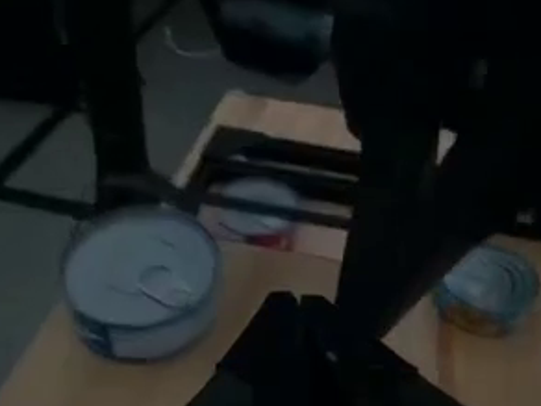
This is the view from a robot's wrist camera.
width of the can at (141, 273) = 7.8 centimeters
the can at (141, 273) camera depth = 31.2 centimeters
